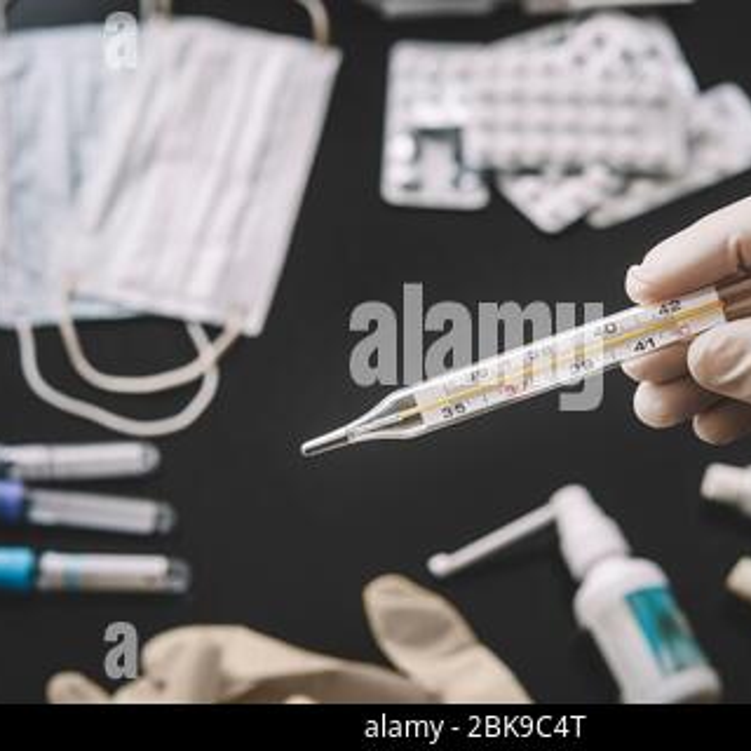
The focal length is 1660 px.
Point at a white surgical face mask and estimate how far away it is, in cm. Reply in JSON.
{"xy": [38, 160], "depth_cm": 72.4}
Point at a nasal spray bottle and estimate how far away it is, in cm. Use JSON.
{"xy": [611, 601], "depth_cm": 64.7}
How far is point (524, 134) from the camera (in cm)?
72.2
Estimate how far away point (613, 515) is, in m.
0.677
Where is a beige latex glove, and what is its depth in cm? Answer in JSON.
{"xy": [301, 667], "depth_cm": 65.3}
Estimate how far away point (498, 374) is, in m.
0.561
